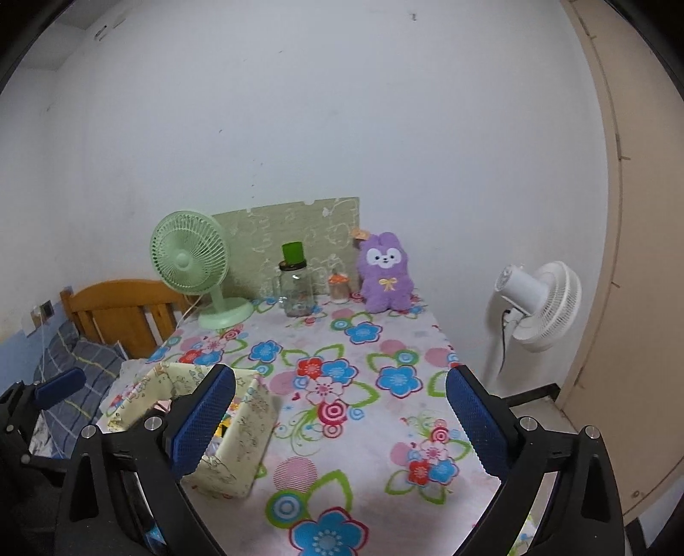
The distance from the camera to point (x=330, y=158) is 0.652 m.
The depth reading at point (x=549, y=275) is 0.600 m.
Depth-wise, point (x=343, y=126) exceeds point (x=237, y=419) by 0.360 m.
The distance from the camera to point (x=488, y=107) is 0.553 m.
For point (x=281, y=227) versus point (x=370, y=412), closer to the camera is point (x=370, y=412).
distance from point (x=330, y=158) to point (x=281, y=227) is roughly 0.243 m
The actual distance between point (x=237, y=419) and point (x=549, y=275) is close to 0.837 m.
